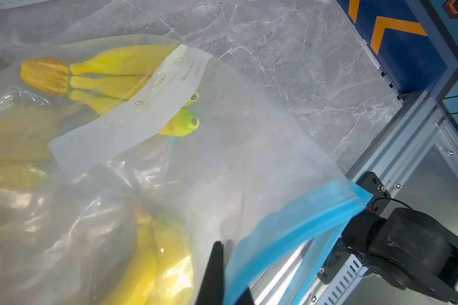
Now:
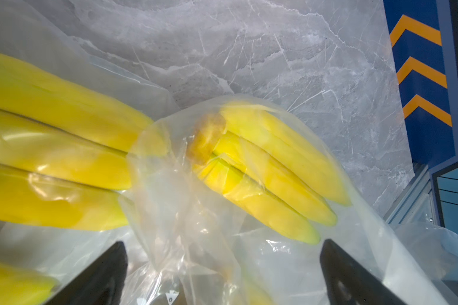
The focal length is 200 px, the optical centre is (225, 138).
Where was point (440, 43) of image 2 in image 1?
out of view
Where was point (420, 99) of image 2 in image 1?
[383, 19]
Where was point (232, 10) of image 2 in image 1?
[115, 14]
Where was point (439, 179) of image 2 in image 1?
[445, 101]
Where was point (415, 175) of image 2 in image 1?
[404, 105]
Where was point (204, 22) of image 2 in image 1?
[93, 32]
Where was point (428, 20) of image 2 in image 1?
out of view
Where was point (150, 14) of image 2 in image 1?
[50, 42]
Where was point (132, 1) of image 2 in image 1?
[36, 38]
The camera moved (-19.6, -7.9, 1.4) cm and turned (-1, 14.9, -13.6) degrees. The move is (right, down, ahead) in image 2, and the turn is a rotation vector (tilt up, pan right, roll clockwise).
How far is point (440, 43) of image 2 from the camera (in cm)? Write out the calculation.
In image 1: out of view, so can't triangulate
Depth by eye: about 38.8 cm
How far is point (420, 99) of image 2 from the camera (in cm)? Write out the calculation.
In image 1: (383, 19)
Lens distortion: small, but non-square pixels can throw off triangulation
Depth by eye: about 45.4 cm
